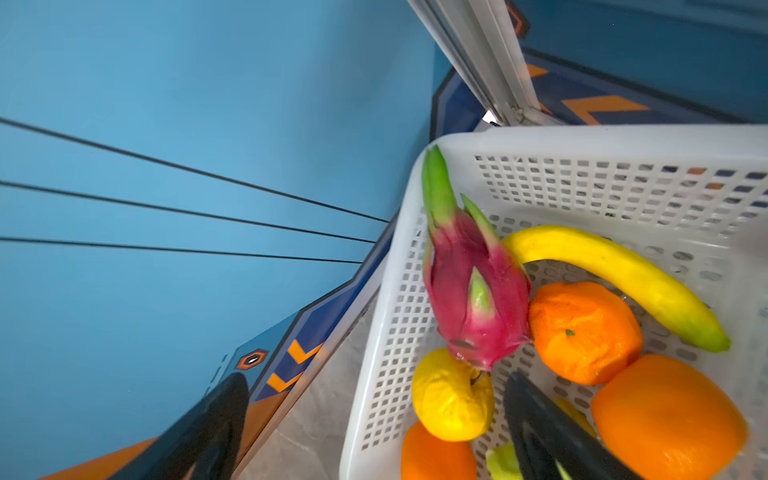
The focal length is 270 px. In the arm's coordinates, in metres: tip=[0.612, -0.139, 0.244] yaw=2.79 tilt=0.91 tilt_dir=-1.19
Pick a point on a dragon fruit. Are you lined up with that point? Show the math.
Dragon fruit: pixel (469, 291)
Spot straight below the gripper: (496, 328)
Error right in the image ≈ -0.013 m
Error up in the image ≈ 0.026 m
Image right, in the arm's axes = (cos(yaw), sin(yaw)) = (cos(2.79), sin(2.79)) = (-0.939, 0.344)
Image up, in the arm's axes = (-sin(yaw), cos(yaw)) = (-0.344, -0.939)
Move = error right * image right + error up * image up = -0.013 * (-0.939, 0.344) + 0.026 * (-0.344, -0.939) = (0.003, -0.029) m
New position = tip + move = (0.612, -0.139) + (0.003, -0.029) = (0.615, -0.168) m
Distance to move = sqrt(0.003^2 + (-0.029)^2) = 0.029 m
Lined up (within 0.02 m)? 0.029 >= 0.02, so no
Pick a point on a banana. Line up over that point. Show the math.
Banana: pixel (615, 274)
Spot straight below the gripper: (496, 328)
Error right in the image ≈ 0.074 m
Error up in the image ≈ 0.038 m
Image right, in the arm's axes = (cos(yaw), sin(yaw)) = (cos(2.79), sin(2.79)) = (-0.939, 0.344)
Image up, in the arm's axes = (-sin(yaw), cos(yaw)) = (-0.344, -0.939)
Move = error right * image right + error up * image up = 0.074 * (-0.939, 0.344) + 0.038 * (-0.344, -0.939) = (-0.083, -0.010) m
New position = tip + move = (0.612, -0.139) + (-0.083, -0.010) = (0.529, -0.149) m
Distance to move = sqrt((-0.083)^2 + (-0.010)^2) = 0.084 m
Lined up before moving (within 0.02 m)? 0.084 >= 0.02, so no
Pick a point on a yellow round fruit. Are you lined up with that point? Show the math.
Yellow round fruit: pixel (451, 399)
Spot straight below the gripper: (496, 328)
Error right in the image ≈ -0.047 m
Error up in the image ≈ -0.063 m
Image right, in the arm's axes = (cos(yaw), sin(yaw)) = (cos(2.79), sin(2.79)) = (-0.939, 0.344)
Image up, in the arm's axes = (-sin(yaw), cos(yaw)) = (-0.344, -0.939)
Move = error right * image right + error up * image up = -0.047 * (-0.939, 0.344) + (-0.063) * (-0.344, -0.939) = (0.066, 0.043) m
New position = tip + move = (0.612, -0.139) + (0.066, 0.043) = (0.678, -0.096) m
Distance to move = sqrt(0.066^2 + 0.043^2) = 0.079 m
Lined up (within 0.02 m)? 0.079 >= 0.02, so no
